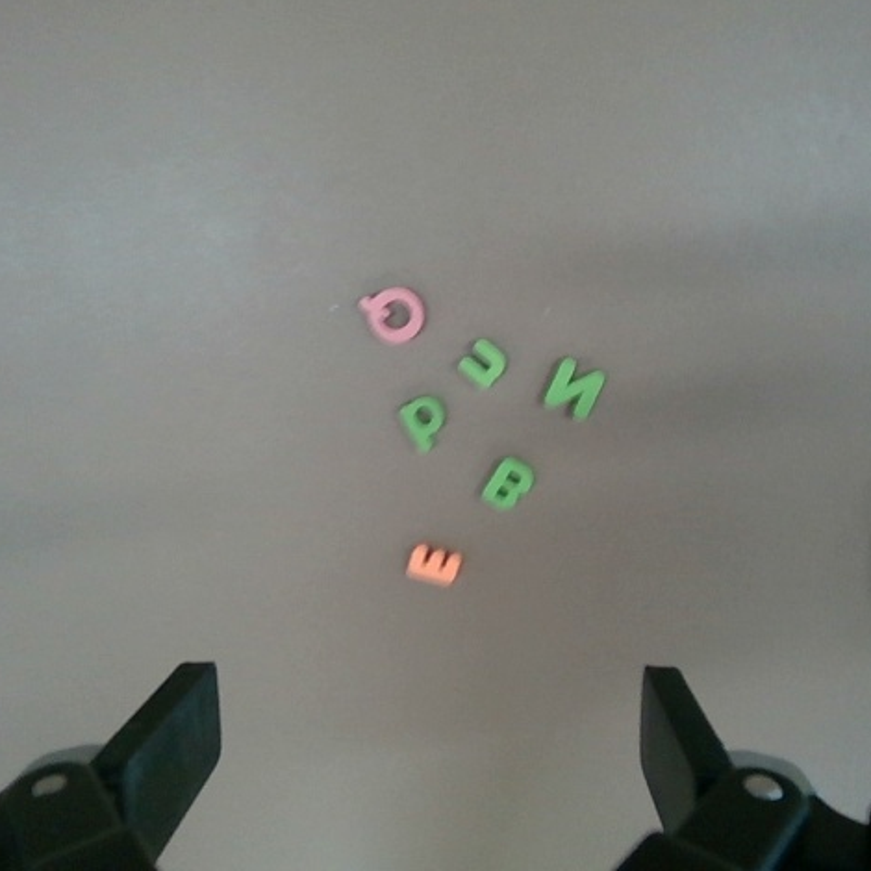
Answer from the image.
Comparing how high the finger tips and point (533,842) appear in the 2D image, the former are higher.
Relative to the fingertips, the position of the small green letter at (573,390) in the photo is higher.
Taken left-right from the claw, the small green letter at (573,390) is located 7.2 cm to the right.
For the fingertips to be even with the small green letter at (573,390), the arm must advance 30.0 cm.
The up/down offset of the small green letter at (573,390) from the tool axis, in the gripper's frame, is 6.4 cm up.
